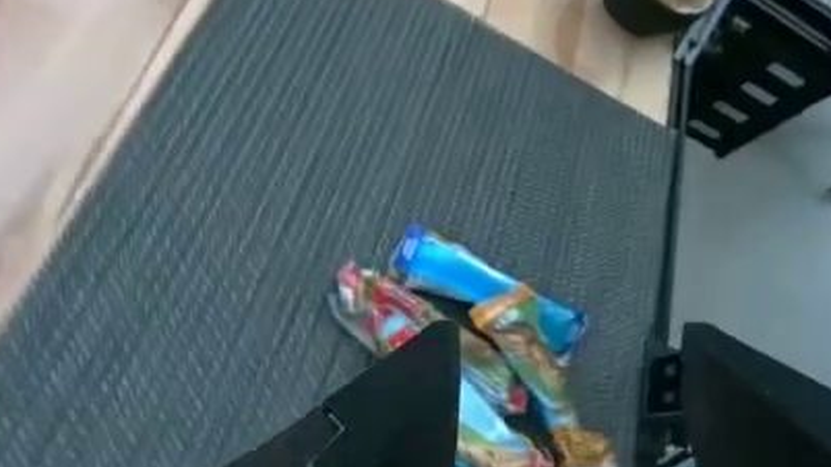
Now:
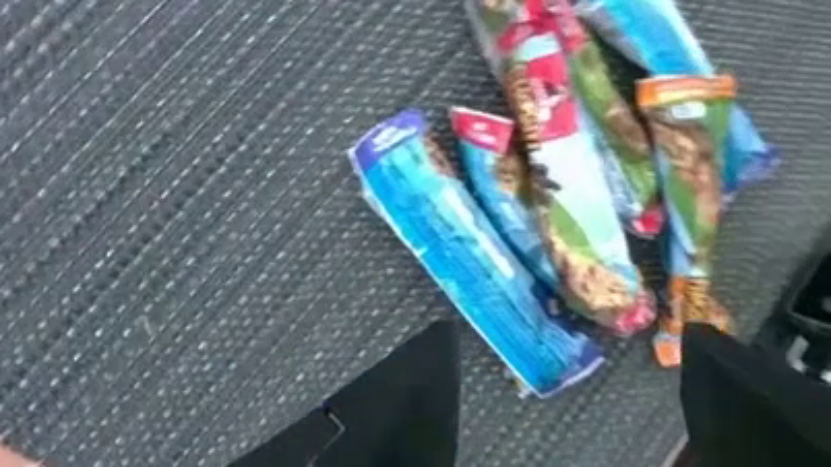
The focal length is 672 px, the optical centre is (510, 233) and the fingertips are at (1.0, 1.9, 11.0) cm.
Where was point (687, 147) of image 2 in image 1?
[517, 340]
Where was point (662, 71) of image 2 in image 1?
[481, 298]
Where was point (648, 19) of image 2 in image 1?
[456, 270]
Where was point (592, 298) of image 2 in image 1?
out of view
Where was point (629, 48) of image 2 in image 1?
[452, 293]
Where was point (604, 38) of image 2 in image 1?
[434, 293]
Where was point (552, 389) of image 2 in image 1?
out of view
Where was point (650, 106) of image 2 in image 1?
[483, 324]
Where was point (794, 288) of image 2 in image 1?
[643, 396]
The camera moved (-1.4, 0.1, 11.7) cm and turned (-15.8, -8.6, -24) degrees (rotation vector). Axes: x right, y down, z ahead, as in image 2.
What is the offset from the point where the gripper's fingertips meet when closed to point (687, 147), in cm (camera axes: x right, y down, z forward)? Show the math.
Match in image 1: (517, 340)
Lens distortion: small
Without the rotation = (517, 340) rotated by (15.8, 8.6, 24) degrees = (610, 173)
Disparity in x = 610 - 687 = -77 px
Pixels from centre = 610 - 510 = 100 px
Depth = (focal length × move right - pixels from centre × move ahead) / disparity = (672 × (-1.4) - 100 × 11.7) / (-77) = (-940.8 - 1170) / (-77) = -2110.8 / (-77) = 27.4 cm
Right of the camera = (x - centre x) × depth / focal length = (687 - 510) × 27.4 / 672 = 7.2 cm
Down from the camera = (y - centre y) × depth / focal length = (147 - 233) × 27.4 / 672 = -3.5 cm
Offset = (right, down, depth) - fingertips = (7.2, -3.5, 27.4) - (1.0, 1.9, 11.0) = (6.2, -5.4, 16.4) cm
Would the fingertips close on that exact spot? no
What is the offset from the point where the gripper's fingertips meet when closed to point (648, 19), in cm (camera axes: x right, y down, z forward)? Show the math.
Match in image 1: (456, 270)
Lens distortion: small
Without the rotation = (456, 270) rotated by (15.8, 8.6, 24) degrees = (583, 83)
Disparity in x = 583 - 648 = -65 px
Pixels from centre = 583 - 510 = 73 px
Depth = (focal length × move right - pixels from centre × move ahead) / disparity = (672 × (-1.4) - 73 × 11.7) / (-65) = (-940.8 - 854.1) / (-65) = -1794.9 / (-65) = 27.6 cm
Right of the camera = (x - centre x) × depth / focal length = (648 - 510) × 27.6 / 672 = 5.7 cm
Down from the camera = (y - centre y) × depth / focal length = (19 - 233) × 27.6 / 672 = -8.8 cm
Offset = (right, down, depth) - fingertips = (5.7, -8.8, 27.6) - (1.0, 1.9, 11.0) = (4.7, -10.7, 16.6) cm
Would the fingertips close on that exact spot? no
